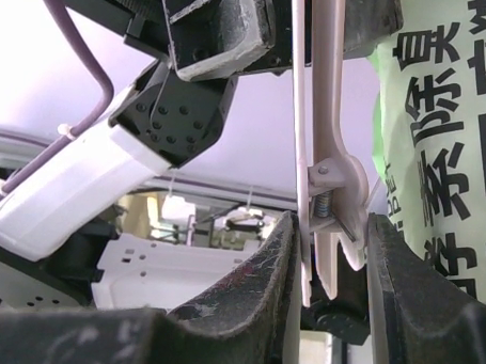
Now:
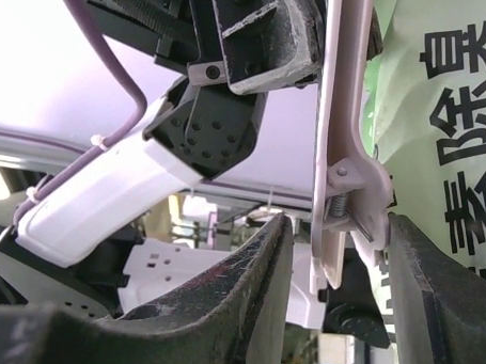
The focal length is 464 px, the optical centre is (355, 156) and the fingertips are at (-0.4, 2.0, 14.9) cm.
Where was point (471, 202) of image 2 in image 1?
[430, 177]
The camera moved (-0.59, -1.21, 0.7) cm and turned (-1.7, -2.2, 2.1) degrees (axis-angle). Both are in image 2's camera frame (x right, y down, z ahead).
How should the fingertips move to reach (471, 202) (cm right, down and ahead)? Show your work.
Match in image 1: (430, 177)
Lens distortion: small
Corrected for the turn = (430, 177) rotated by (1.7, 2.2, -2.1) degrees = (449, 160)
Disparity in y = 160 - 202 = -42 px
Pixels from centre = 160 - 156 = 4 px
Depth = (focal length * move down - pixels from centre * move ahead) / disparity = (464 * (-1.21) - 4 * 0.7) / (-42) = (-561.44 - 2.8) / (-42) = -564.24 / (-42) = 13.4 cm
Right of the camera = (x - centre x) * depth / focal length = (471 - 355) * 13.4 / 464 = 3.4 cm
Down from the camera = (y - centre y) * depth / focal length = (202 - 156) * 13.4 / 464 = 1.3 cm
Offset = (right, down, depth) - fingertips = (3.4, 1.3, 13.4) - (-0.4, 2.0, 14.9) = (3.8, -0.7, -1.5) cm
Between the fingers? maybe
